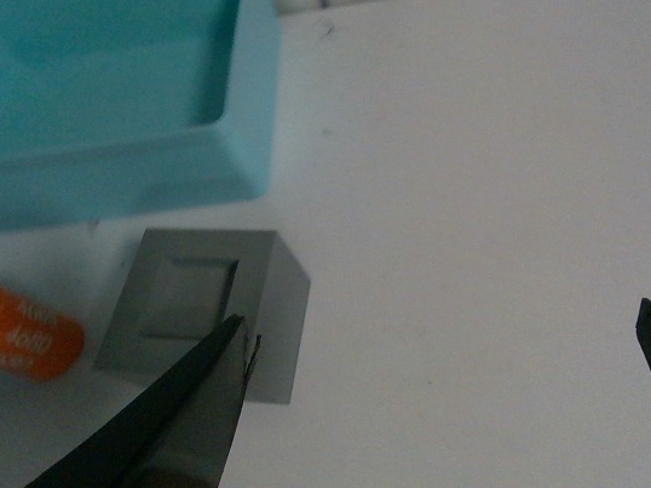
> Distance, please: fingertips to the square-hole cube.
That's about 21.9 centimeters.
> The orange cylinder: still ahead of the fingertips after they advance 6.3 centimeters in the direction they face? Answer yes or no.
Yes
> How far left or right should I steer the arm to line up with the orange cylinder?
24.0 centimeters left, roughly.
